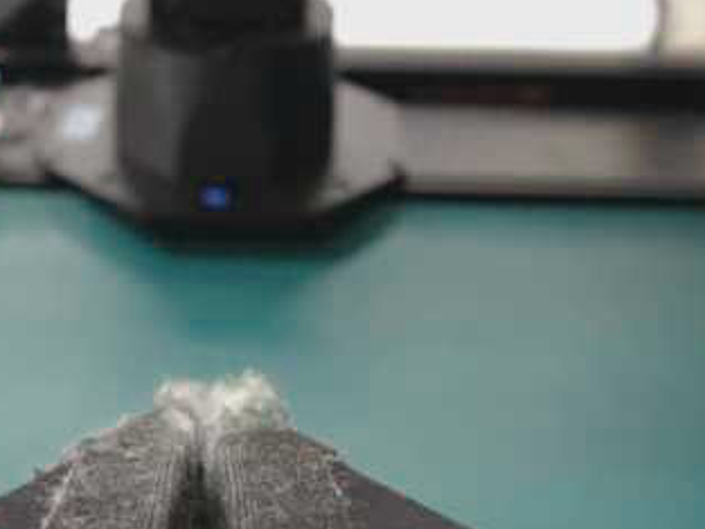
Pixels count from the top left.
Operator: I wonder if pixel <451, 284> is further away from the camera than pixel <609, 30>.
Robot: No.
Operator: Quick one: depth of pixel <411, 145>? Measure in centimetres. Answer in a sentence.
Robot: Pixel <411, 145> sits about 84.4 cm away.
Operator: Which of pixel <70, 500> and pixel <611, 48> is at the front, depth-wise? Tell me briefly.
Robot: Pixel <70, 500>, it seems.
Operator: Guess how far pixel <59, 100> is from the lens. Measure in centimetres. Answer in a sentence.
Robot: It's about 83.0 cm away.
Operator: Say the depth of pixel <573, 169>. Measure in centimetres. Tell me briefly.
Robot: Looks like 83.2 cm.
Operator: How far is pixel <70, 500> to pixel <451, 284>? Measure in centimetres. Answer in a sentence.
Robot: The distance is about 62.3 cm.
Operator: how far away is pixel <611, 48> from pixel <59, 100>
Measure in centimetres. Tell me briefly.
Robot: Best guess: 34.7 cm.
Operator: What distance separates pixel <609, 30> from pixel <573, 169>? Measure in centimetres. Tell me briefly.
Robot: Roughly 16.4 cm in a straight line.
